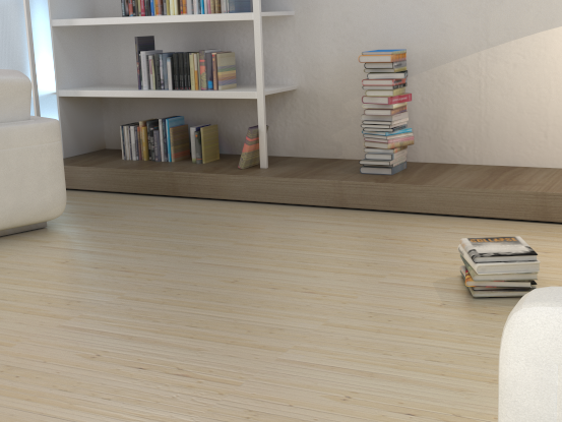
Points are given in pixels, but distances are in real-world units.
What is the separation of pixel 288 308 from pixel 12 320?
1026 mm

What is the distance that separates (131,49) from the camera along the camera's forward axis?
634cm

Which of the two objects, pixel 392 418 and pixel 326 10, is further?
pixel 326 10

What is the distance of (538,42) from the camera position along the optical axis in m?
5.05

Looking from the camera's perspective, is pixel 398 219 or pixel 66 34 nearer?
pixel 398 219

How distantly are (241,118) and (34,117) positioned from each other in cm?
156

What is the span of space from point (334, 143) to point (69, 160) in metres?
1.82

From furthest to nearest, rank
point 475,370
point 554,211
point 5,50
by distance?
1. point 5,50
2. point 554,211
3. point 475,370

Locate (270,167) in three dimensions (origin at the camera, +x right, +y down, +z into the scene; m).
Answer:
(-0.06, -0.27, 5.55)

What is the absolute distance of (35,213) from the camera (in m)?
4.72

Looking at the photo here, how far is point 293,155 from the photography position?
19.4 ft

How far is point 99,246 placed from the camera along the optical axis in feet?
14.6

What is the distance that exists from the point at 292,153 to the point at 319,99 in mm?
413

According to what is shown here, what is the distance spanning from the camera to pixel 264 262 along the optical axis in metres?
4.02

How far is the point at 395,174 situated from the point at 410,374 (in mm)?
2539

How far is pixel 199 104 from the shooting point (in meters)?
6.18

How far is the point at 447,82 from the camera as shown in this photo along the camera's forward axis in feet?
17.5

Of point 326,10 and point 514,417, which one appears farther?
point 326,10

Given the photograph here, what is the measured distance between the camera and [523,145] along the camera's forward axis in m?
5.21

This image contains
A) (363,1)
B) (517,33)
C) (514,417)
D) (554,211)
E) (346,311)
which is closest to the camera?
(514,417)

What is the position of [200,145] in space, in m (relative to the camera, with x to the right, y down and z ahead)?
(-0.51, -0.41, 5.77)

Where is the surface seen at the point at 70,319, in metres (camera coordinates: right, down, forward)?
(-0.78, 0.40, 3.36)

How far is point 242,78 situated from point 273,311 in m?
2.92
